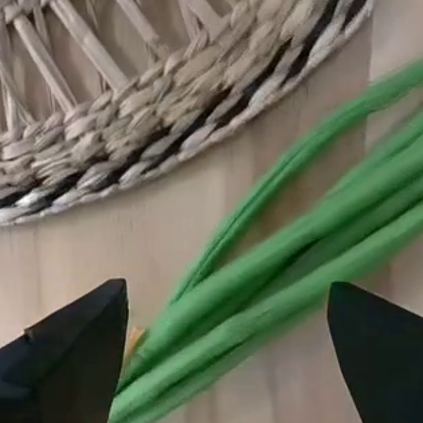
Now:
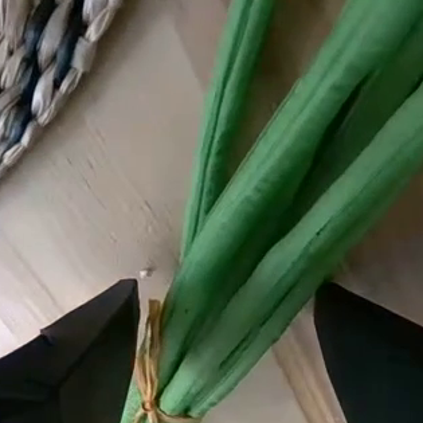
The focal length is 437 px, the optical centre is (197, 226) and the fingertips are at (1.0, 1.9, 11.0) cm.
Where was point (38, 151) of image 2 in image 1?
[101, 204]
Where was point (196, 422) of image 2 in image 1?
out of view
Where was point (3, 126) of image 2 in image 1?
[95, 180]
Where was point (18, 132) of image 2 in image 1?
[100, 186]
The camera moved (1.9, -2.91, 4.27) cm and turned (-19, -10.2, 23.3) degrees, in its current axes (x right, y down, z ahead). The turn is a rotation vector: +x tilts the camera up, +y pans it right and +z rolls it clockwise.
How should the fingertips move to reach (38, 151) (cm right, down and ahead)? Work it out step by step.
Same point in image 1: (101, 204)
Lens distortion: small
Without the rotation = (101, 204) rotated by (19, 10.2, -23.3) degrees = (145, 84)
Shift in x = 145 - 38 = 107 px
Pixels from centre = 145 - 197 = -52 px
Depth = (focal length × move right - pixels from centre × move ahead) / shift = (437 × 1.9 - (-52) × 4.27) / 107 = (830.3 - (-222.04)) / 107 = 1052.34 / 107 = 9.8 cm
Right of the camera = (x - centre x) × depth / focal length = (38 - 197) × 9.8 / 437 = -3.6 cm
Down from the camera = (y - centre y) × depth / focal length = (151 - 226) × 9.8 / 437 = -1.7 cm
Offset = (right, down, depth) - fingertips = (-3.6, -1.7, 9.8) - (1.0, 1.9, 11.0) = (-4.6, -3.6, -1.2) cm
Would closing now pinch that exact spot? no
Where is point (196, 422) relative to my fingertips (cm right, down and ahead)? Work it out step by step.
Same point in image 1: out of view, so can't triangulate
Depth by eye ≈ 11.7 cm
Right of the camera = (x - centre x) × depth / focal length = (196 - 197) × 11.7 / 437 = 0.0 cm
Down from the camera = (y - centre y) × depth / focal length = (422 - 226) × 11.7 / 437 = 5.2 cm
Offset = (right, down, depth) - fingertips = (0.0, 5.2, 11.7) - (1.0, 1.9, 11.0) = (-1.0, 3.3, 0.7) cm
Would closing now pinch that exact spot? no
